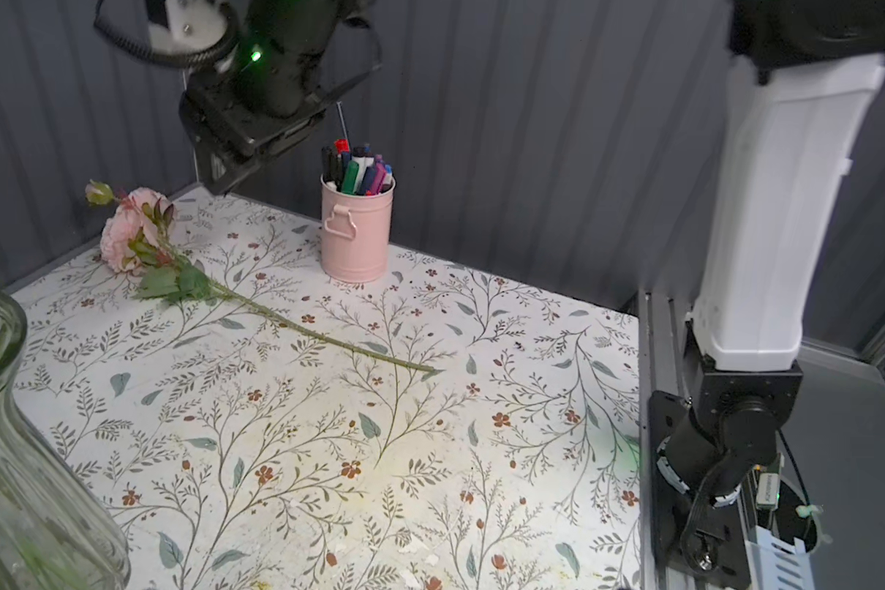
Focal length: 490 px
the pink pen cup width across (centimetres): 8.4
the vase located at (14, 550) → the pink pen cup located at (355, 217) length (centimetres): 44.8
